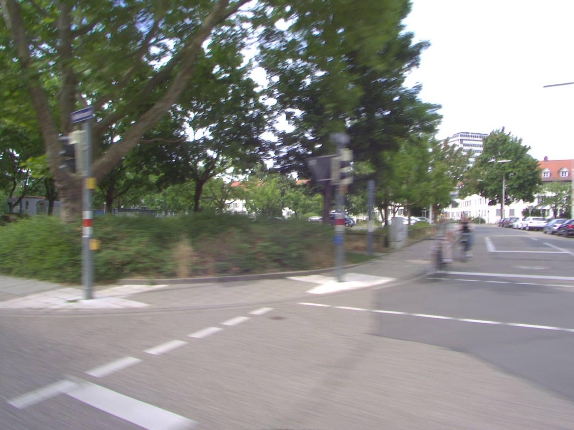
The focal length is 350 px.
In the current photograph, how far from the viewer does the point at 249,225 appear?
1104 centimetres

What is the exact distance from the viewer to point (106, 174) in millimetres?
9570

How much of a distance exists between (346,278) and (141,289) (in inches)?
197

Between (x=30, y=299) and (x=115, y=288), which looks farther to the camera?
(x=115, y=288)

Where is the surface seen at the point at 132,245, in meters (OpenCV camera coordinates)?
(-3.86, 0.75, 8.73)

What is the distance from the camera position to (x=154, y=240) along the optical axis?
30.0 feet

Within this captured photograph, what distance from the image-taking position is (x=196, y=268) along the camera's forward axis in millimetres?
8430

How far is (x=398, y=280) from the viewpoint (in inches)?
365

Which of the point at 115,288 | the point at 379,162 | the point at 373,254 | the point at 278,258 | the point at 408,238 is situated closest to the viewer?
the point at 115,288

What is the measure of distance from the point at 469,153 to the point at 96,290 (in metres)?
45.6

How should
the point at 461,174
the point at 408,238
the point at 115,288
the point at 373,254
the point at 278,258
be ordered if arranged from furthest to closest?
the point at 461,174 > the point at 408,238 > the point at 373,254 > the point at 278,258 > the point at 115,288

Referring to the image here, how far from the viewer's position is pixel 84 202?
30.5ft

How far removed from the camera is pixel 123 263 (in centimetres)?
828

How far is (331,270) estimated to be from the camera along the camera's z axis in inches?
394

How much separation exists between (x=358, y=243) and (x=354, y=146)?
17.6 feet

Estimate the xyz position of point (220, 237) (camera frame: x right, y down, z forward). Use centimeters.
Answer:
(-195, 63, 1028)

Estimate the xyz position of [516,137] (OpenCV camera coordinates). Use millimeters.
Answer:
(45013, -14666, 69828)

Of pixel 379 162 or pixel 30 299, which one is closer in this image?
pixel 30 299

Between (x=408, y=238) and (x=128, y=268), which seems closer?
(x=128, y=268)

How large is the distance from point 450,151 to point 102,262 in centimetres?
4709

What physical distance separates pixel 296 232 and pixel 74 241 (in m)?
5.61

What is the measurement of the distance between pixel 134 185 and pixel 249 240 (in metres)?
20.7

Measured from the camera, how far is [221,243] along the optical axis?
928 cm
